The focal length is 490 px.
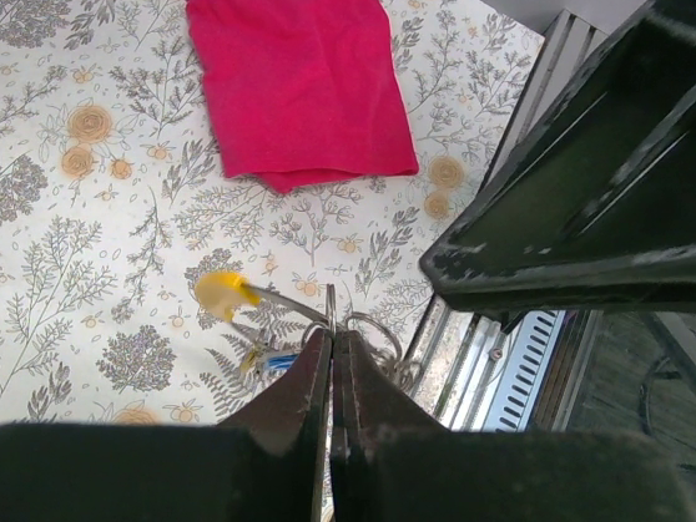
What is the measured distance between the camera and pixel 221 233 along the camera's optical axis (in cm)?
45.4

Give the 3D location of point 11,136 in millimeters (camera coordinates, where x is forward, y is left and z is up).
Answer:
(441, 309, 115)

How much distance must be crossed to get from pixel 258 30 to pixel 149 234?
0.768 feet

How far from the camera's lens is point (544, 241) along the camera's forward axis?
0.118m

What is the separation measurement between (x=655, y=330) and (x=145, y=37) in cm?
83.8

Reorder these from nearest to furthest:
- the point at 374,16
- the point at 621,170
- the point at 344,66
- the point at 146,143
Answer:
the point at 621,170 < the point at 146,143 < the point at 344,66 < the point at 374,16

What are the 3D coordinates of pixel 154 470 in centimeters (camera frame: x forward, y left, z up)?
(3.1, 1.3, -1.4)

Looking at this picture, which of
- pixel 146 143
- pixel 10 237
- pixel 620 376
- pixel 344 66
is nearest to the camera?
pixel 10 237

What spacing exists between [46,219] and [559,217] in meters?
0.445

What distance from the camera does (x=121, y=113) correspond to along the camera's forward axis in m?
0.468

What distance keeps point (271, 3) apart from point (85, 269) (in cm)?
32.2

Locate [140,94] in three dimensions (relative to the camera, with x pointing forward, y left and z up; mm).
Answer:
(478, 205, 164)

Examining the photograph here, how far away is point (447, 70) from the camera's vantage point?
0.561 metres

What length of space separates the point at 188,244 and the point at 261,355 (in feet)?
0.401

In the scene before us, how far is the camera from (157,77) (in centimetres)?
48.6

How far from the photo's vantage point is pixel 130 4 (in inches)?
19.82

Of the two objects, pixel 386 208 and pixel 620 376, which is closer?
pixel 386 208

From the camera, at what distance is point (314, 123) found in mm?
474

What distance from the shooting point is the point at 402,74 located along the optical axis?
0.546m

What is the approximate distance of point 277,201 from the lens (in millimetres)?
474

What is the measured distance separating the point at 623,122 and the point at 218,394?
376 mm

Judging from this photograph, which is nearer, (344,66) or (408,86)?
(344,66)

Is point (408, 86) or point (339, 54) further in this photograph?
point (408, 86)
